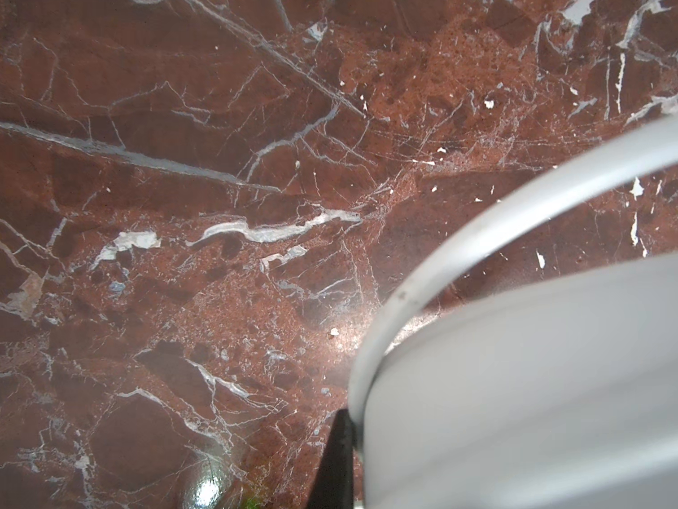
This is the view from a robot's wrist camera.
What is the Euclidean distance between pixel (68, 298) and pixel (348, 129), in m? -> ~0.237 metres
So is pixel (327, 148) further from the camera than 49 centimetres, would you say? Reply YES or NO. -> NO
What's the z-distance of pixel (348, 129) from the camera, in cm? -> 20.9 centimetres.
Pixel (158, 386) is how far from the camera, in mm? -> Depth: 251 millimetres.
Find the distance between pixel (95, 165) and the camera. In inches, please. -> It's roughly 8.8 inches from the lens.
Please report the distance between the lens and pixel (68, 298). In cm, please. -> It's roughly 24.1 centimetres from the lens.
